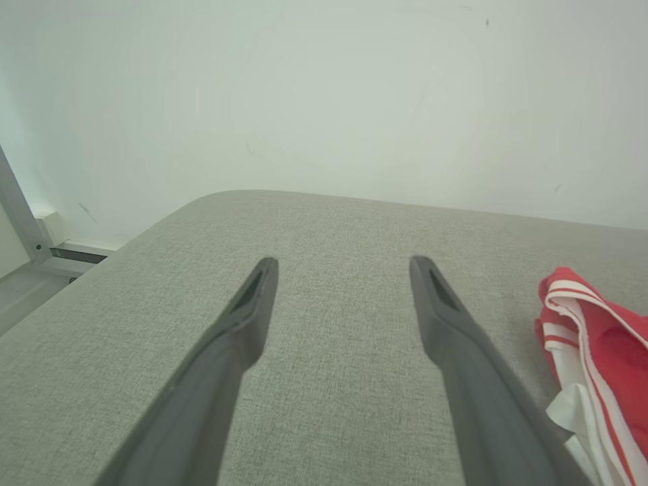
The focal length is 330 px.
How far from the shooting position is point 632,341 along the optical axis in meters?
0.186

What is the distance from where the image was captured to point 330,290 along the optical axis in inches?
11.45

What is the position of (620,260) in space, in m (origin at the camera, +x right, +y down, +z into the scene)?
(0.323, 0.018, 0.331)

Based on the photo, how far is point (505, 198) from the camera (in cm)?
61.8

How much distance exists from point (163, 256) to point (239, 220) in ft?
0.332

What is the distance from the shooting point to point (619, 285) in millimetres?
289

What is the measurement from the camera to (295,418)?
0.198m

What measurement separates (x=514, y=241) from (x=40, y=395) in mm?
447

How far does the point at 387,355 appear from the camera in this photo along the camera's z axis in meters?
0.232

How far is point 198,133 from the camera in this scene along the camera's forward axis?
70.2 cm

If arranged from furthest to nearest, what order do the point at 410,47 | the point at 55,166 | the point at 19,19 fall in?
the point at 55,166
the point at 19,19
the point at 410,47

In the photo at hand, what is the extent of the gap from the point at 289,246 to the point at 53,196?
0.848 meters

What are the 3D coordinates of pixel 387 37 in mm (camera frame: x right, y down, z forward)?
(105, -340, 546)

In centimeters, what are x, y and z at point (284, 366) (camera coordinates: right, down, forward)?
(-2.7, 8.7, 22.8)

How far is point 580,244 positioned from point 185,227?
0.476 metres

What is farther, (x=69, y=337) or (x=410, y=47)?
(x=410, y=47)

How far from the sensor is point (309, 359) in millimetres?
233

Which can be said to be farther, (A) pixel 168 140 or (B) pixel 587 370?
(A) pixel 168 140

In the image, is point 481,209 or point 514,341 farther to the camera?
point 481,209

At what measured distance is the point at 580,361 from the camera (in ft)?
0.595

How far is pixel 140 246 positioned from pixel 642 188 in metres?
0.815

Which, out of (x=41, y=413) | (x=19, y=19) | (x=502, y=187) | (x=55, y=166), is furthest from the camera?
(x=55, y=166)

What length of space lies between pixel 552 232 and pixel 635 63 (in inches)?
13.80
